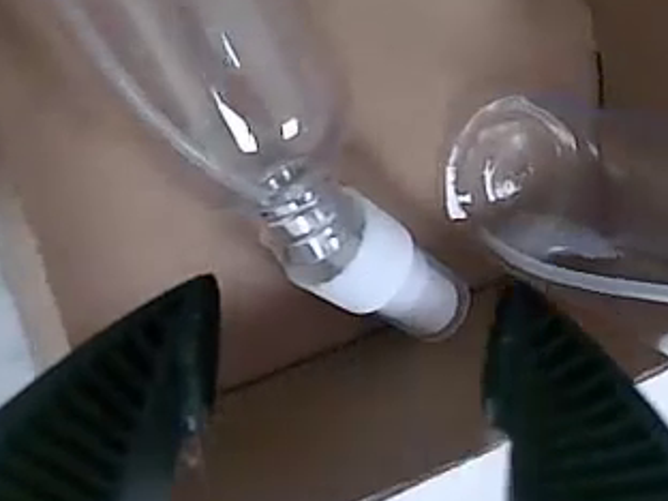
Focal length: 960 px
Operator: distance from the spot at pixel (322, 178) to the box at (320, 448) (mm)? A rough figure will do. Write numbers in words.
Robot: sixty-one millimetres
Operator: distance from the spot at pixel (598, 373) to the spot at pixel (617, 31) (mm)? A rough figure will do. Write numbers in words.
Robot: one hundred fifty-three millimetres
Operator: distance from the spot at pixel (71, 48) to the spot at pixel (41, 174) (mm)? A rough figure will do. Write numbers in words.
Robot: twenty-seven millimetres
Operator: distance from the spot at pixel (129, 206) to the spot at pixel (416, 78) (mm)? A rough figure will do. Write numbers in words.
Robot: seventy-eight millimetres
